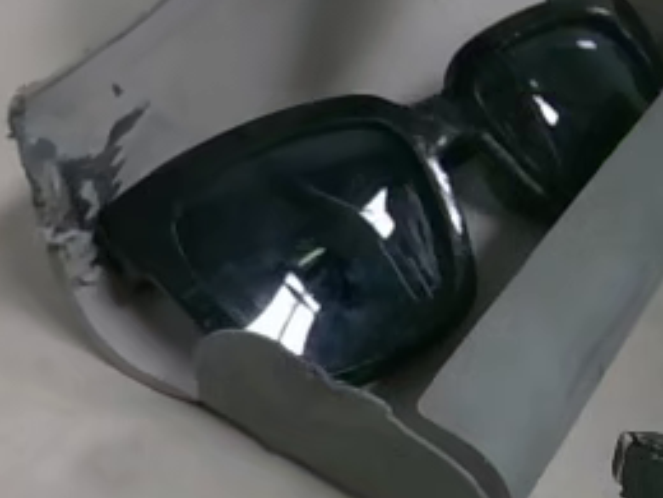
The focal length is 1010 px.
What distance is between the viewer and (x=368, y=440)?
0.140 meters

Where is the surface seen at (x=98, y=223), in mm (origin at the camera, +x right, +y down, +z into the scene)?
(-38, -4, 161)

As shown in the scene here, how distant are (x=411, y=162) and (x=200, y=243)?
3.7cm

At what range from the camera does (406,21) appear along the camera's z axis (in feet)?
0.725

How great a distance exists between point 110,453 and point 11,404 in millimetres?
20

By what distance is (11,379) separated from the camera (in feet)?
0.530

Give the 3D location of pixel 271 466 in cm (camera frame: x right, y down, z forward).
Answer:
(-0.9, 3.4, 15.4)

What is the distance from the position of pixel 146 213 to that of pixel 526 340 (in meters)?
0.061

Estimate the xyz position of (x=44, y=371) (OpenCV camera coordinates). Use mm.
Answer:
(-48, 20, 163)

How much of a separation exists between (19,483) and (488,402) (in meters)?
0.071

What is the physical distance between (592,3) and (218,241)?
8.7 centimetres

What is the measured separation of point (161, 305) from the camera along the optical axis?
0.165 m

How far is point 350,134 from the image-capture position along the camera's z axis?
167 mm

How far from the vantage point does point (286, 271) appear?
0.508ft

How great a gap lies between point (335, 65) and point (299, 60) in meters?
0.011

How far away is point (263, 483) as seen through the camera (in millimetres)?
151

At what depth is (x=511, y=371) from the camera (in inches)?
5.52

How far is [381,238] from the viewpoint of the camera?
162 millimetres
